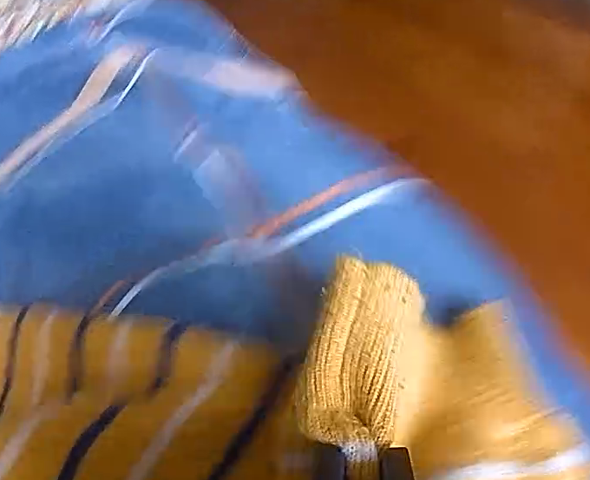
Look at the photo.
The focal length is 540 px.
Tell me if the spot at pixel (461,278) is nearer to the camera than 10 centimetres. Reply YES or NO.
NO

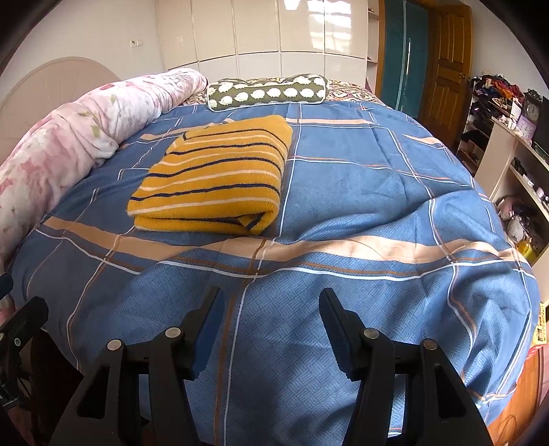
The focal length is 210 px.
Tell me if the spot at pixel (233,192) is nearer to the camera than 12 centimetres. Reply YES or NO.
NO

